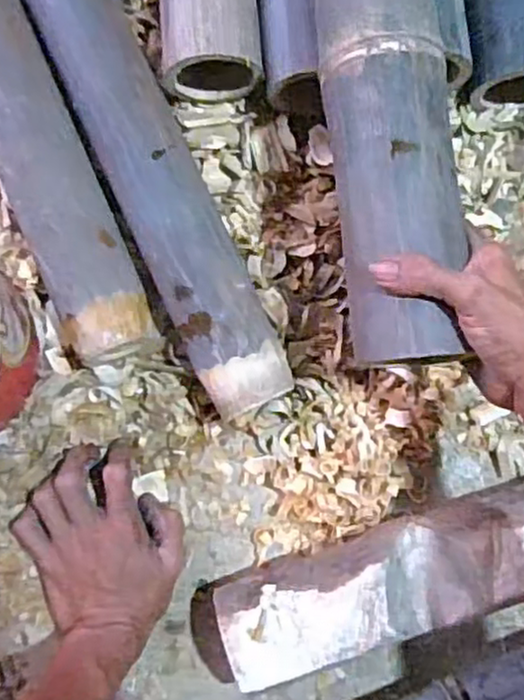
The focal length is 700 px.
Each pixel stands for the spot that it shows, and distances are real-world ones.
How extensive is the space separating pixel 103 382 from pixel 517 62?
368 millimetres

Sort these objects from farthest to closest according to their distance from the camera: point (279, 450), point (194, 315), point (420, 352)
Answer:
1. point (279, 450)
2. point (194, 315)
3. point (420, 352)

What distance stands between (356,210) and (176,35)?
18.2 centimetres

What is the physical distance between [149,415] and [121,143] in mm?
194

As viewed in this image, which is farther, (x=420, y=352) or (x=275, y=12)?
(x=275, y=12)

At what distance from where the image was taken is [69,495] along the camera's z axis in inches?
19.00

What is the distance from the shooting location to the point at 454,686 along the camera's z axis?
1.557 ft

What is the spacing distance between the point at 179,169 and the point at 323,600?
30.3 cm

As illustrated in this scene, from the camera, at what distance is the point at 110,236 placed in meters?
0.480

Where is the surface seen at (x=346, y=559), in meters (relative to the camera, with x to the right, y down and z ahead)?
(0.058, 0.139, 0.481)

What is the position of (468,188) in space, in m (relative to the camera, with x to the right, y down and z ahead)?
(0.156, -0.123, 0.517)

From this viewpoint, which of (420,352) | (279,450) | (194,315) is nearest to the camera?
(420,352)

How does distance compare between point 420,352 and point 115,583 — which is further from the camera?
point 115,583

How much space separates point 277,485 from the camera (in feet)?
1.699

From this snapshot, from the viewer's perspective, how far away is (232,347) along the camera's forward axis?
46.2 centimetres

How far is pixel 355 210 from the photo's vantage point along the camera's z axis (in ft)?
1.326

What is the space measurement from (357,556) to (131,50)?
0.382 m

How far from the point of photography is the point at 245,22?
470 millimetres

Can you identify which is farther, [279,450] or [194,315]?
[279,450]

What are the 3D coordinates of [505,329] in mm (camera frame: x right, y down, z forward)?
(129, -12, 365)

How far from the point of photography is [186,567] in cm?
52.6

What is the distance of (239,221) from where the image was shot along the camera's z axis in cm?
52.7

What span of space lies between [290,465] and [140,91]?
283mm
